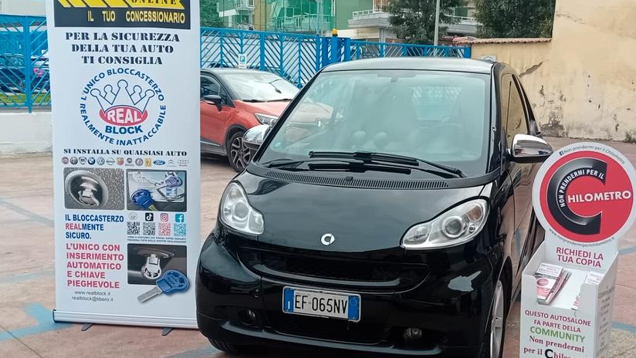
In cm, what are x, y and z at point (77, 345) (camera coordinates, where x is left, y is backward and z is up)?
(141, -465, -98)

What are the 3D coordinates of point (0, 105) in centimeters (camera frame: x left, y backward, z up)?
(527, -1342, 122)

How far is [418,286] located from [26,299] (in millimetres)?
3140

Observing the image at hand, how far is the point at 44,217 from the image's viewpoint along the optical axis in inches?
329

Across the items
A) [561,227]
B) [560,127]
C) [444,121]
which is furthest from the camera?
[560,127]

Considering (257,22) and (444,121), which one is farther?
(257,22)

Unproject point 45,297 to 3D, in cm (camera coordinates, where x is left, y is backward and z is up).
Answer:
(190, -557, -83)

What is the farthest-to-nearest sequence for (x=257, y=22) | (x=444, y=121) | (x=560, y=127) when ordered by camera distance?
(x=257, y=22) → (x=560, y=127) → (x=444, y=121)

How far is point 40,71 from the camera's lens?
1346 centimetres

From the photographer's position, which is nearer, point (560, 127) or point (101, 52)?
point (101, 52)

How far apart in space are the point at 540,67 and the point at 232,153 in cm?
1173

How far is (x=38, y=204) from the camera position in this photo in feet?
29.9

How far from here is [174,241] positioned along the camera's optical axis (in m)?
4.84

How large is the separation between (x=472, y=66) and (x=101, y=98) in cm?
231

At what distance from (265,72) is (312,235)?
9947 millimetres

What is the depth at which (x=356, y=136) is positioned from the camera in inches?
179

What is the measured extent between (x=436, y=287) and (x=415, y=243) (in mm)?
235

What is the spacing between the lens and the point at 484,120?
175 inches

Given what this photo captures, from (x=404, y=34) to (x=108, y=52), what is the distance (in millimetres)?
34301

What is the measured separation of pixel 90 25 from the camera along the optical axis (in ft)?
15.6

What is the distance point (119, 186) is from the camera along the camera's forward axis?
486cm

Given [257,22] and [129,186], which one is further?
[257,22]

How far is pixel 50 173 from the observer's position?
37.3ft
